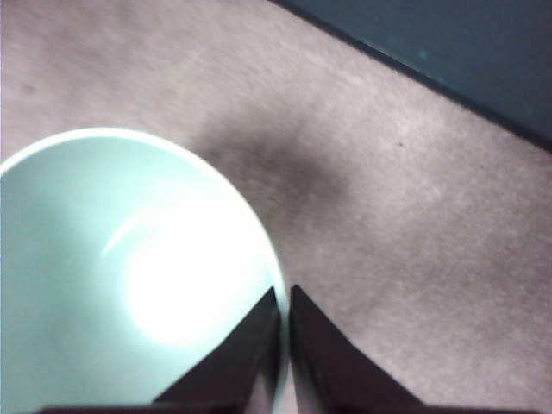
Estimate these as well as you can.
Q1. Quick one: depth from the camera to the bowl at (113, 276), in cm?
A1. 16.8 cm

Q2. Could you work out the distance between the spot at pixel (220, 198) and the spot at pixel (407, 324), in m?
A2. 0.094 m

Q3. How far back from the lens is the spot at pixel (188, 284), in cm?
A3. 16.7 cm

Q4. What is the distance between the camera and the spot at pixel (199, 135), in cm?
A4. 18.9 cm

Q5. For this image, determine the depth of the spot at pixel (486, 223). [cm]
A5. 16.2 cm

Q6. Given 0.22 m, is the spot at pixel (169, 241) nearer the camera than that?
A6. Yes

